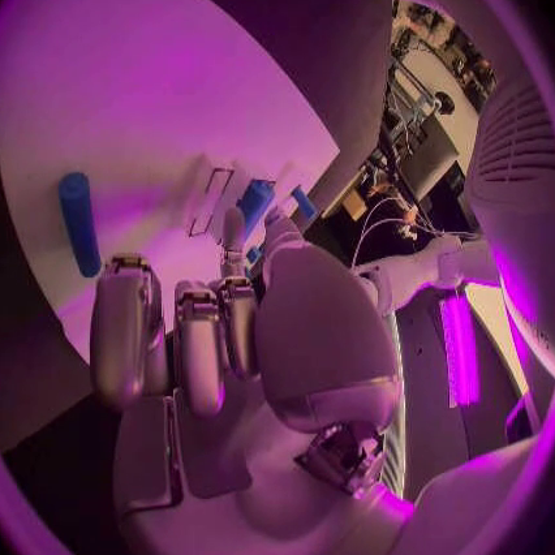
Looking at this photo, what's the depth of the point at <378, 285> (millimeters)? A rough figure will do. about 354 mm
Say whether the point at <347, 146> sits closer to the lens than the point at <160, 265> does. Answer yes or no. no
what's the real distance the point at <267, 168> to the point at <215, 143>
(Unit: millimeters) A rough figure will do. about 75 mm
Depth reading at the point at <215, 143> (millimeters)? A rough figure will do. about 95 mm
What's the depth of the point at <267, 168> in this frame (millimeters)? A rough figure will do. about 161 mm
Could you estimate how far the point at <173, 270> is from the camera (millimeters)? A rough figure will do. about 166 mm
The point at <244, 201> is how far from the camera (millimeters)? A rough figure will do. about 138 mm
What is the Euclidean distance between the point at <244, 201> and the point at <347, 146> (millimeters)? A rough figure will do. about 279 mm
